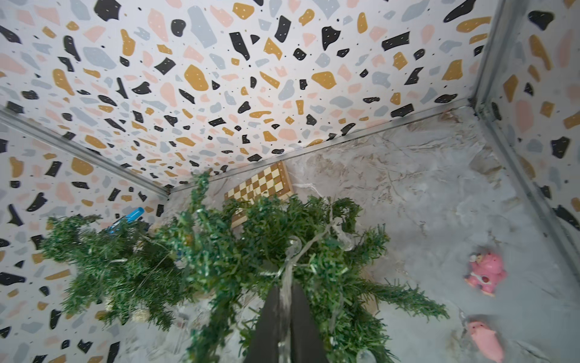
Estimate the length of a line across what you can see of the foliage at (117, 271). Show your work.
Physical size ≈ 21.3 cm
Opposite edges: (112, 322), (123, 218)
Size in pixels = √((123 - 112)² + (322 - 218)²) = 105 px
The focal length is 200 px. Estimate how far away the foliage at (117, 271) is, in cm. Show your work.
Depth = focal length · physical size / size in pixels = 200 · 21.3 / 105 = 40.6 cm
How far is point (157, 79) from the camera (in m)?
0.518
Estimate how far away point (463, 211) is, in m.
0.409
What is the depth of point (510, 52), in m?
0.409
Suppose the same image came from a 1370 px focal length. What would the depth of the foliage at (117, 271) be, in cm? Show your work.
Depth = focal length · physical size / size in pixels = 1370 · 21.3 / 105 = 277.9 cm
